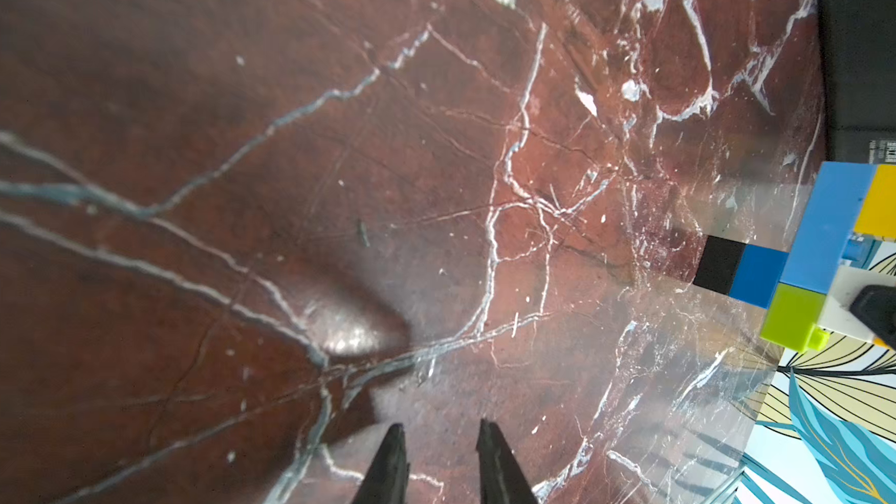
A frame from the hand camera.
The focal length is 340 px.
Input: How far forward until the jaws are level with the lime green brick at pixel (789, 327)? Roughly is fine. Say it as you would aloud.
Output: Eight centimetres
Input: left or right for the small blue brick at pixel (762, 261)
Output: Right
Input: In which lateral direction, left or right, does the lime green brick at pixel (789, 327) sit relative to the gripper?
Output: Right
